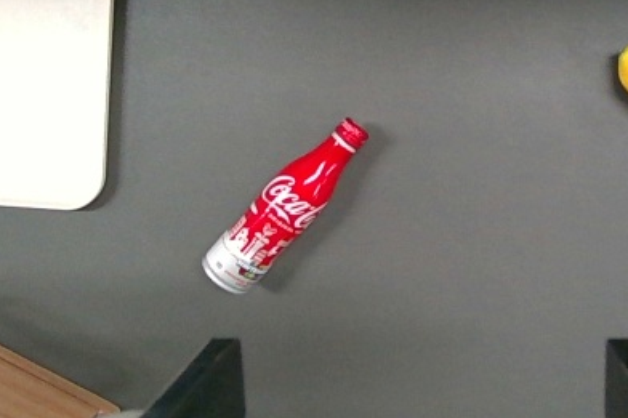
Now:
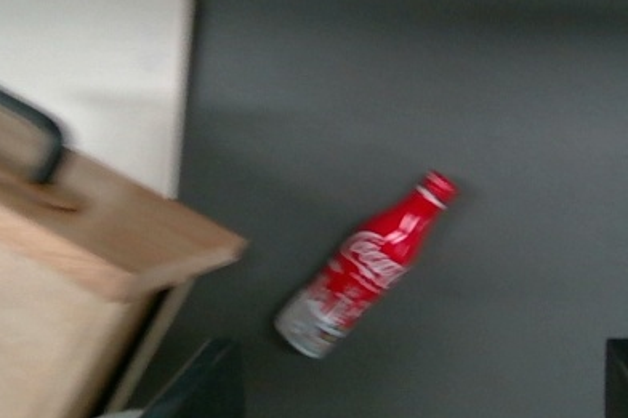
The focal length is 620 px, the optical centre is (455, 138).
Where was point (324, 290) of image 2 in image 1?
[244, 231]
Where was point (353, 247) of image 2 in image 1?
[271, 191]
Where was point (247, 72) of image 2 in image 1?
[170, 30]
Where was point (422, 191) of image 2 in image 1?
[335, 136]
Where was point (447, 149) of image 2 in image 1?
[362, 97]
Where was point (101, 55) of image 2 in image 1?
[33, 17]
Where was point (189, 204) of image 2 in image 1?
[122, 155]
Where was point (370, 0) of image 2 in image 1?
out of view
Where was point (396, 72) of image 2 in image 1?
[310, 25]
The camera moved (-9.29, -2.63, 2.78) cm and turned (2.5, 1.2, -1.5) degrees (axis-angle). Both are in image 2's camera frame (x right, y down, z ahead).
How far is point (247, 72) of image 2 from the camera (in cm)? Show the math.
Match in image 1: (170, 30)
Lens distortion: small
Without the rotation = (170, 30) rotated by (-2.5, -1.2, 1.5) degrees = (159, 49)
Parallax in x = 159 - 247 = -88 px
Pixels from centre = 159 - 455 = -296 px
Depth = (focal length * move right - pixels from centre * move ahead) / parallax = (620 * (-9.29) - (-296) * 2.78) / (-88) = (-5759.8 - (-822.88)) / (-88) = -4936.92 / (-88) = 56.1 cm
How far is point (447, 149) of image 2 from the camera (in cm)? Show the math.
Match in image 1: (362, 97)
Lens distortion: small
Without the rotation = (362, 97) rotated by (-2.5, -1.2, 1.5) degrees = (350, 121)
Parallax in x = 350 - 447 = -97 px
Pixels from centre = 350 - 455 = -105 px
Depth = (focal length * move right - pixels from centre * move ahead) / parallax = (620 * (-9.29) - (-105) * 2.78) / (-97) = (-5759.8 - (-291.9)) / (-97) = -5467.9 / (-97) = 56.4 cm
